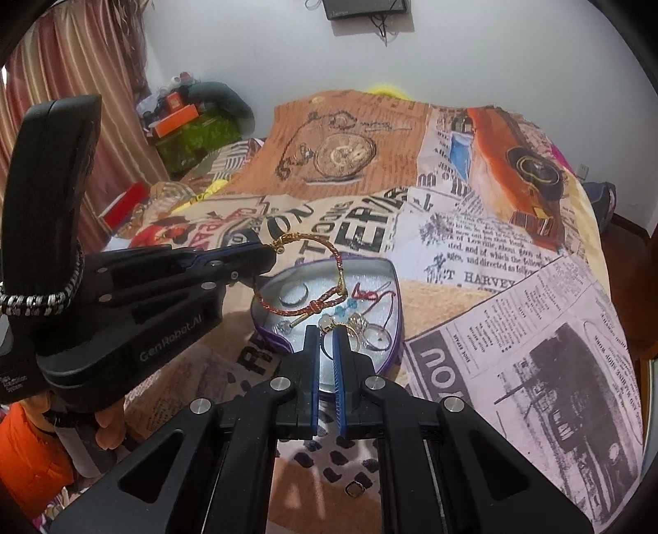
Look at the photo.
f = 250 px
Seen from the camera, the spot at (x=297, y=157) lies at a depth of 49.0 cm.
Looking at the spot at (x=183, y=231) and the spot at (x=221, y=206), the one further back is the spot at (x=221, y=206).
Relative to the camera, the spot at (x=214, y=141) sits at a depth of 136.9 cm.
